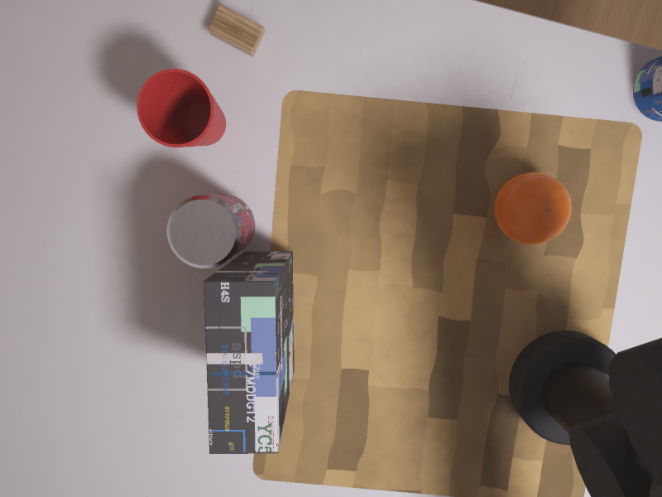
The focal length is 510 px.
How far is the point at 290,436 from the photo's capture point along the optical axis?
0.649m

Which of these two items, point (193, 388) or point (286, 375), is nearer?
point (286, 375)

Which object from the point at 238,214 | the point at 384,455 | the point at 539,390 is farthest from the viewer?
the point at 384,455

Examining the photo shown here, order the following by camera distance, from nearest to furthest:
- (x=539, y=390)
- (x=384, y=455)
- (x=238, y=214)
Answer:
(x=238, y=214) → (x=539, y=390) → (x=384, y=455)

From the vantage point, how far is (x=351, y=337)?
2.082 ft

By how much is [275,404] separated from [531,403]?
0.339 metres

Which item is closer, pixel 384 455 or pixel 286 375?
pixel 286 375

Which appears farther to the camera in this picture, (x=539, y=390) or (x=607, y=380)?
(x=539, y=390)

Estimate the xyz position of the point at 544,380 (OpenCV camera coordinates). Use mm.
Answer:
(252, 156, 605)

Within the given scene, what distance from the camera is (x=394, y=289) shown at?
0.627 meters

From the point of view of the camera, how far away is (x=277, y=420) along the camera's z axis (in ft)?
1.442

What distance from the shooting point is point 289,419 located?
25.46 inches

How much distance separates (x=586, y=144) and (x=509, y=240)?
0.473ft

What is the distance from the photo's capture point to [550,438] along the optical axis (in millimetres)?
613

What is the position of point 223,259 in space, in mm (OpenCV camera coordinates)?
(-109, 11, 513)

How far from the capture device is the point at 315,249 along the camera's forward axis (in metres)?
0.622

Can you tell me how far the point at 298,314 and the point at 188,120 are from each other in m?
0.266

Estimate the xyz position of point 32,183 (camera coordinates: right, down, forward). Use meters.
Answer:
(-0.358, -0.078, 0.613)

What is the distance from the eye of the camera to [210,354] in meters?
0.428

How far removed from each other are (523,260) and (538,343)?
0.101 meters

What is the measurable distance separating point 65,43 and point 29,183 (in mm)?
170

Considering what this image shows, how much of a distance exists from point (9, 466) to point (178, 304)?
308mm

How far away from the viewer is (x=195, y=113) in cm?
59.9
